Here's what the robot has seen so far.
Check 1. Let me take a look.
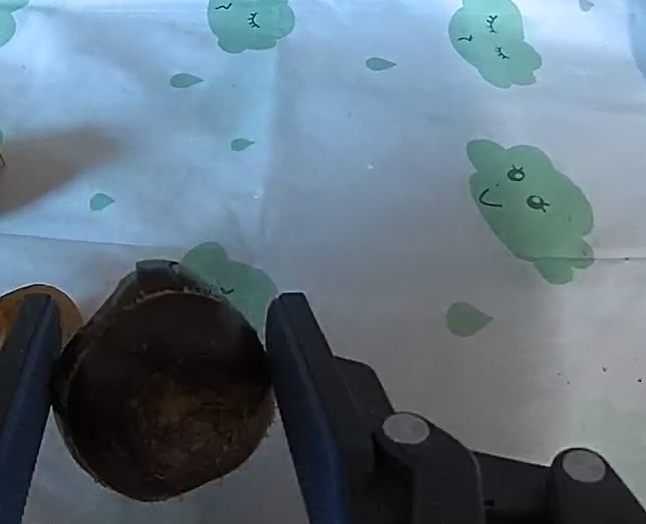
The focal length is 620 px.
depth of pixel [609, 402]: 15.9 cm
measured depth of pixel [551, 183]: 21.4 cm
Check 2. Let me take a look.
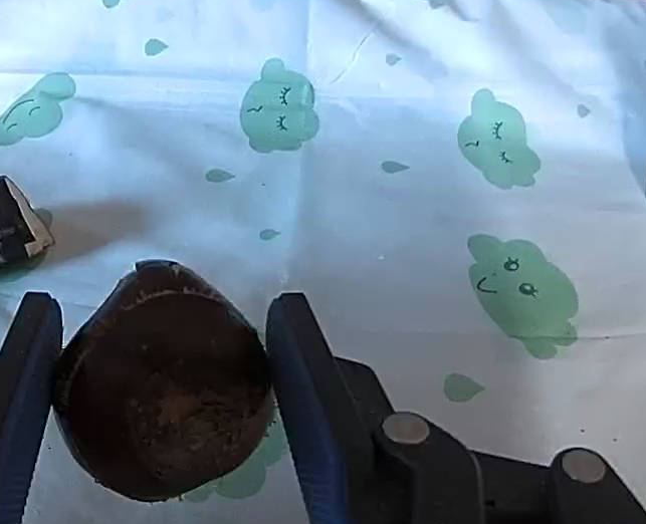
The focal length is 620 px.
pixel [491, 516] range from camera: 7.8 cm
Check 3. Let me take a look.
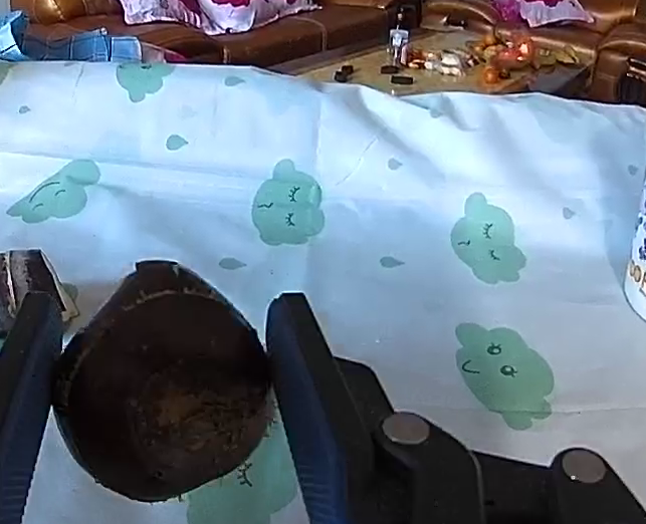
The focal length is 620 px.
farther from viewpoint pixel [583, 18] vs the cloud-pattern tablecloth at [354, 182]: pixel [583, 18]
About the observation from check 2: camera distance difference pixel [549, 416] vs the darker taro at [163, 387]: 8.7 cm
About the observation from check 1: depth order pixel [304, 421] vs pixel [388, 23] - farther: pixel [388, 23]
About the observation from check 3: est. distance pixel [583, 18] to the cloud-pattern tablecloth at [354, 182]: 328.3 cm
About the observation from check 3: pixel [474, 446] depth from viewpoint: 22.5 cm
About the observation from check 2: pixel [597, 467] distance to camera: 8.2 cm
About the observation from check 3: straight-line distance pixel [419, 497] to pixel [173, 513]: 14.1 cm
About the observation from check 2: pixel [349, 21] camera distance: 33.7 cm
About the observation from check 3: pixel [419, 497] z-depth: 7.4 cm
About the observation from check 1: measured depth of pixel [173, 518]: 13.6 cm
